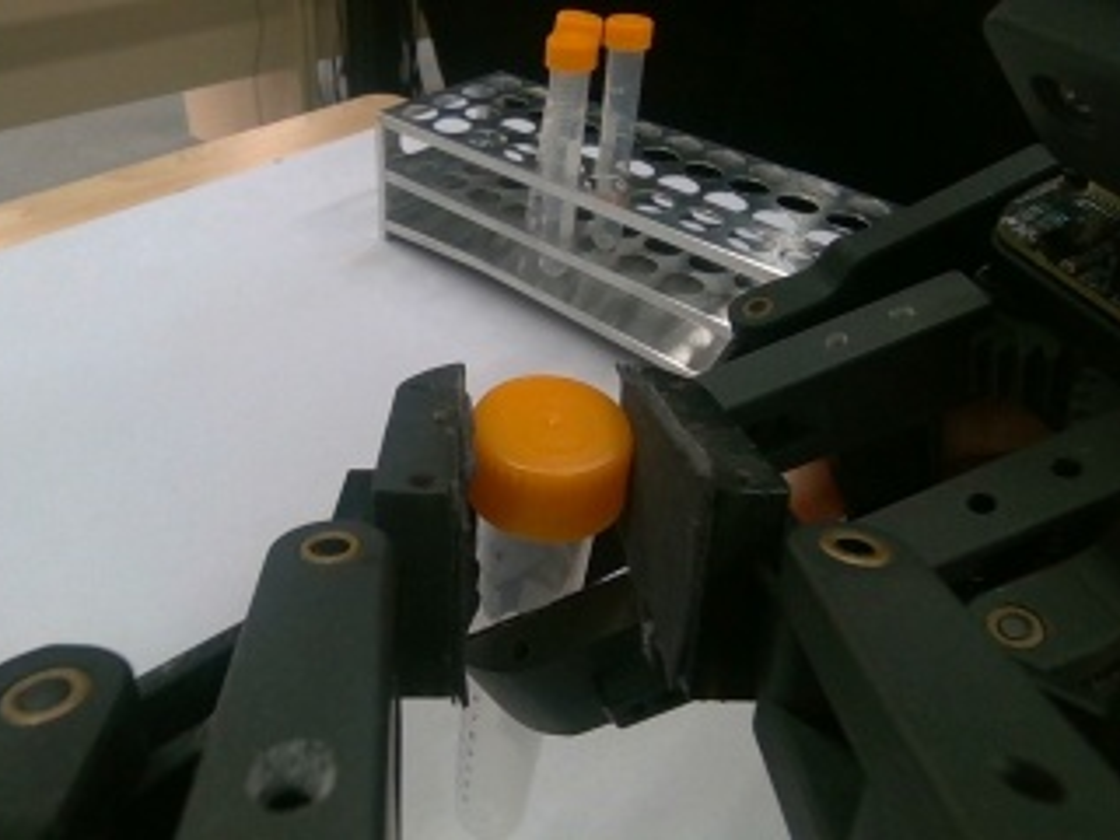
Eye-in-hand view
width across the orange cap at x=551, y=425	0.019 m
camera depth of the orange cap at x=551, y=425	0.097 m
